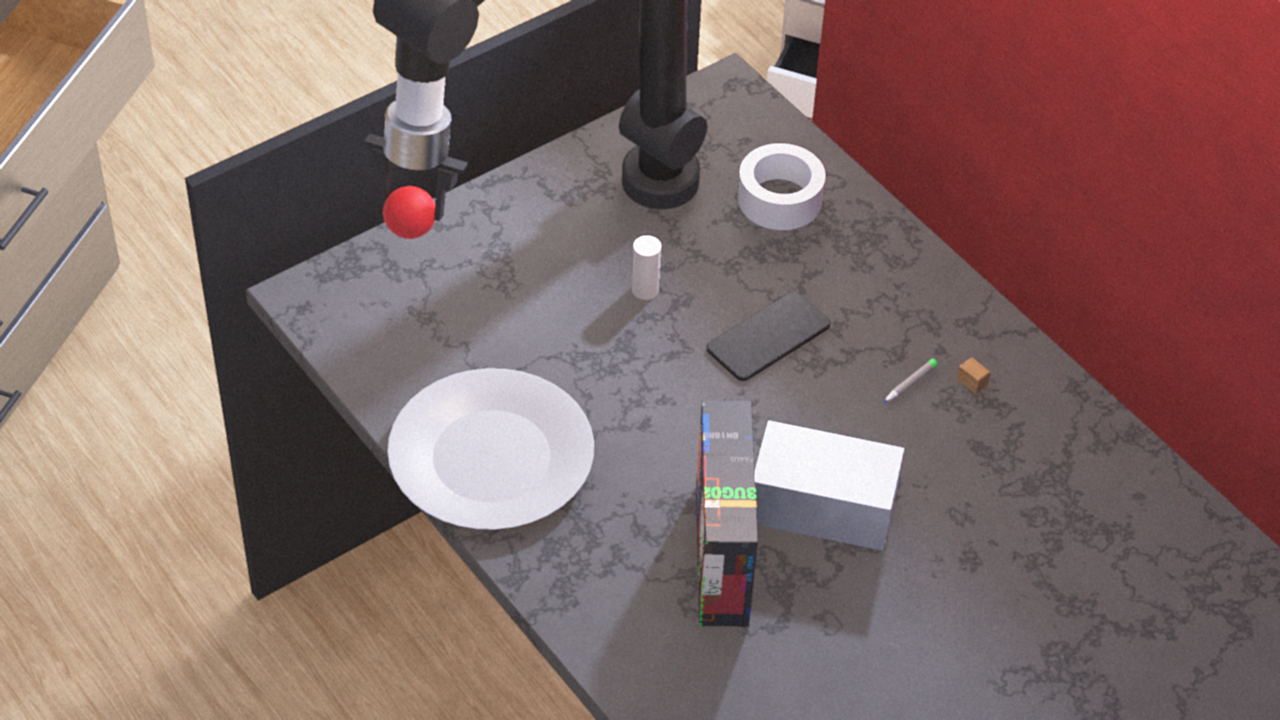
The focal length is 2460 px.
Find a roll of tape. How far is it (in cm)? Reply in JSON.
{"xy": [781, 205], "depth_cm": 313.1}
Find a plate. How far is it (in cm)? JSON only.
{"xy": [491, 448], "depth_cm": 291.3}
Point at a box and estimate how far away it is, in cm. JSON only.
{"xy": [826, 485], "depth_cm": 279.5}
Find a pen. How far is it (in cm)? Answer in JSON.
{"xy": [912, 379], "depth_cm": 299.3}
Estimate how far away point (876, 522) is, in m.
2.798
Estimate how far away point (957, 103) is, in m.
3.298
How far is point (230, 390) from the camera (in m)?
3.338
